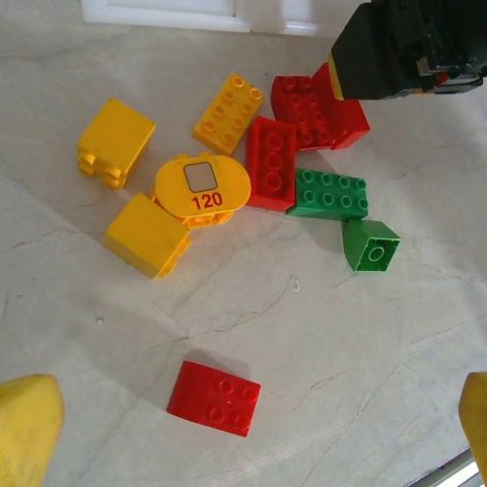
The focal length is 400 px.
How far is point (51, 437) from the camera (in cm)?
8.9
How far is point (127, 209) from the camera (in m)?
0.228
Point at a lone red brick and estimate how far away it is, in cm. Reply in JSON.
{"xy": [215, 397], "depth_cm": 23.6}
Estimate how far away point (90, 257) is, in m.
0.243
